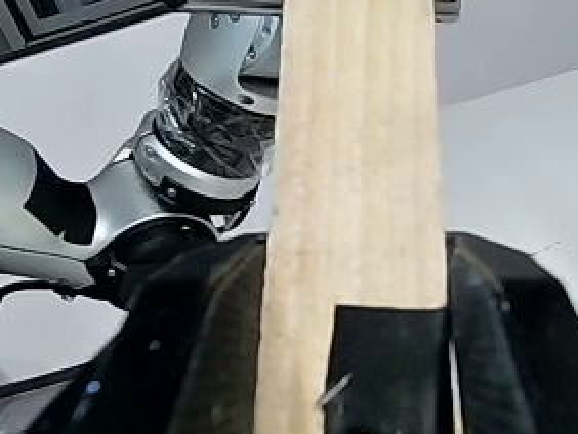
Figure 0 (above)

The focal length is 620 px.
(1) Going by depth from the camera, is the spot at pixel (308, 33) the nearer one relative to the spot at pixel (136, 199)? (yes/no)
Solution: yes
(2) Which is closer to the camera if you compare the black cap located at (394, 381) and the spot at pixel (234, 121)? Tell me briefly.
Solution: Pretty sure it's the black cap located at (394, 381).
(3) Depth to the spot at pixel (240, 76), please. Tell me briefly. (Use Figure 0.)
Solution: About 292 mm from the camera.
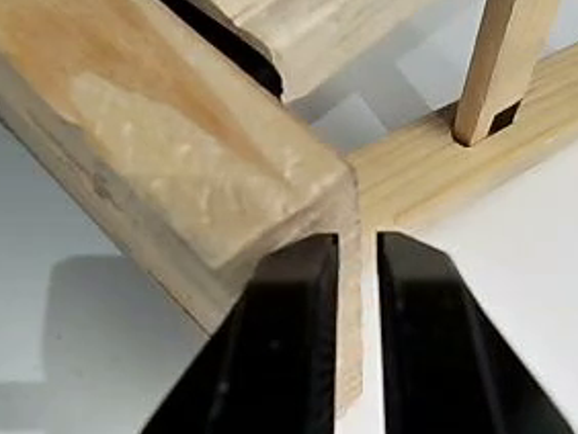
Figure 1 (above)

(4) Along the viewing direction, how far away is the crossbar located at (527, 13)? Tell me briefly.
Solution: Its depth is about 172 mm.
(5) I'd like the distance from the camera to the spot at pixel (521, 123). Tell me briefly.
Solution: About 231 mm from the camera.
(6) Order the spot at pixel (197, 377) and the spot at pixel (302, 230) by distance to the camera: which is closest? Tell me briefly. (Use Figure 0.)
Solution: The spot at pixel (197, 377) is nearer.
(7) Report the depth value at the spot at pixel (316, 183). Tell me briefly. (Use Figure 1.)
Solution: The spot at pixel (316, 183) sits about 99 mm away.
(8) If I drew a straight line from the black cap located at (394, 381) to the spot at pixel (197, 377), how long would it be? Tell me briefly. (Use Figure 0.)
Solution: Roughly 34 mm in a straight line.
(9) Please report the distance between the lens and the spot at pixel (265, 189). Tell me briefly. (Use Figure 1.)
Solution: 99 mm, roughly.
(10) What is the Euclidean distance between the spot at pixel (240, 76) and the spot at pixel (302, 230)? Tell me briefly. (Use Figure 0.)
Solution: Roughly 200 mm in a straight line.
